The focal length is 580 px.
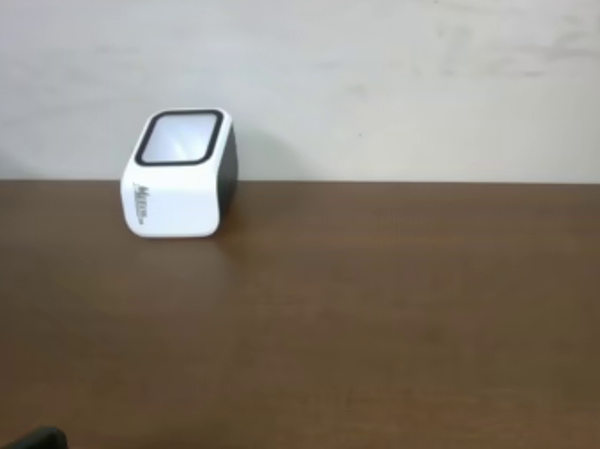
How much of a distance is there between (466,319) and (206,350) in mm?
182

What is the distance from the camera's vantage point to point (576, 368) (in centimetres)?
33.9

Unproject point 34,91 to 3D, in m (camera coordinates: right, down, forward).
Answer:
(-0.293, -0.148, 0.669)

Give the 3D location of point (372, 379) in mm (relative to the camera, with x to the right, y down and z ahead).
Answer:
(46, 96, 351)

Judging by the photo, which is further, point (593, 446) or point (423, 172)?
point (423, 172)

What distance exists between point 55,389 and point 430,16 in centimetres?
43.8

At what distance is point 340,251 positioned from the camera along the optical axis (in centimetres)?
49.7

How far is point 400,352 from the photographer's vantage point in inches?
14.58

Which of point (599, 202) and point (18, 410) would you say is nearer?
point (18, 410)

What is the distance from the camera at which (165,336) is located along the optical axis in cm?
41.4

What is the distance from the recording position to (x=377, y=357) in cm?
36.8

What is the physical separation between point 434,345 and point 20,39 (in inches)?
21.55

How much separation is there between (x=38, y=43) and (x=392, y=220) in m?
0.423

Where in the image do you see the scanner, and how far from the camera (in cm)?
[181,175], 52.7 cm

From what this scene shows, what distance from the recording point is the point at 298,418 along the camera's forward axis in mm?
329

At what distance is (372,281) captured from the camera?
44.8 cm

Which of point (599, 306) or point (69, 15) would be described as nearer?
point (599, 306)

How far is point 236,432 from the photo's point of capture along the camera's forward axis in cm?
32.5
